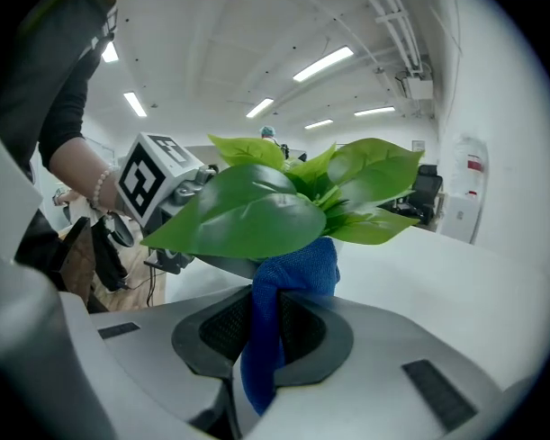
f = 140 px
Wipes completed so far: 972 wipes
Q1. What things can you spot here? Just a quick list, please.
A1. Plant, cloth, gripper, marker cube, person, ceiling lights

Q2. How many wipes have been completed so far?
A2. 972 wipes

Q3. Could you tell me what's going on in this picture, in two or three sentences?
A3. A gripper is holding a blue cloth close to the camera, with a green leafy plant just beyond it. On the left, a person in dark clothing is next to a device bearing a black-and-white square marker. The setting is a bright indoor room with white walls and long ceiling lights.

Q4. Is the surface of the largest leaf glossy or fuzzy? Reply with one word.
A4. Glossy

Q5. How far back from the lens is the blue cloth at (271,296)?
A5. approximately 0.10 meters

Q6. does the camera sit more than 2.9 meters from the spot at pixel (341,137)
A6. yes

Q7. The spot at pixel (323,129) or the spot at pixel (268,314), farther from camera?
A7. the spot at pixel (323,129)

